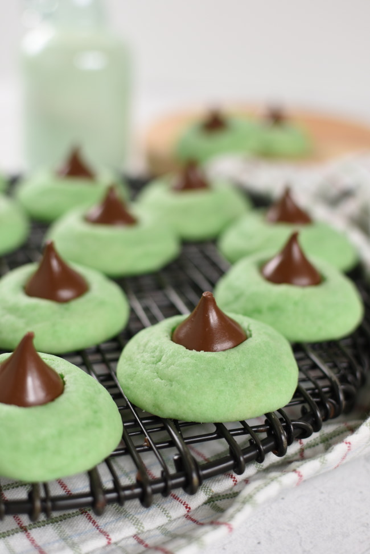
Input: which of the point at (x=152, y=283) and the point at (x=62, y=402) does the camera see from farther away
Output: The point at (x=152, y=283)
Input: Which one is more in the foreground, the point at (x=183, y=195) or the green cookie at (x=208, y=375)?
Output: The green cookie at (x=208, y=375)
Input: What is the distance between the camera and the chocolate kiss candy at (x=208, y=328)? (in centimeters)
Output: 28.4 centimeters
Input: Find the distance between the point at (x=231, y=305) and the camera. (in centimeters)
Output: 33.0 centimeters
